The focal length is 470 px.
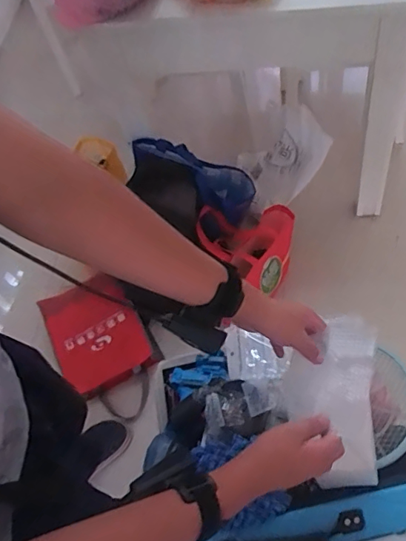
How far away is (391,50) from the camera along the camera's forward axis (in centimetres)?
107.0

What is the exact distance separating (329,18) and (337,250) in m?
0.826

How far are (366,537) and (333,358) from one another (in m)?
0.278

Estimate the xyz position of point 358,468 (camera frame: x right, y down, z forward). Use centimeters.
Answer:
(21.8, 27.7, 61.4)

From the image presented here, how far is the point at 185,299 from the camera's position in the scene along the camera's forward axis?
528 mm

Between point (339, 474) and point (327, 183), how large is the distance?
122.5 centimetres

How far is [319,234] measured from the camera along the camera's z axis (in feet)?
5.617

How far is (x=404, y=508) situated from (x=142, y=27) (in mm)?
1074

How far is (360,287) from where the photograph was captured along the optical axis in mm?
1659

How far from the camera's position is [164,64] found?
1.167 m

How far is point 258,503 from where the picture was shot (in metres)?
0.671

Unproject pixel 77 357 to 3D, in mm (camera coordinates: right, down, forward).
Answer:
(-349, 266, 1489)

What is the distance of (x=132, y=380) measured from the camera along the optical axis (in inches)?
56.66

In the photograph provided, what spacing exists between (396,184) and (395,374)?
1.040 m

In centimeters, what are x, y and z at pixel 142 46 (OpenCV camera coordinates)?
(-11.8, -50.0, 114.6)

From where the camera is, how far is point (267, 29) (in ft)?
3.562

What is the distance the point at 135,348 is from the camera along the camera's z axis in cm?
146.5
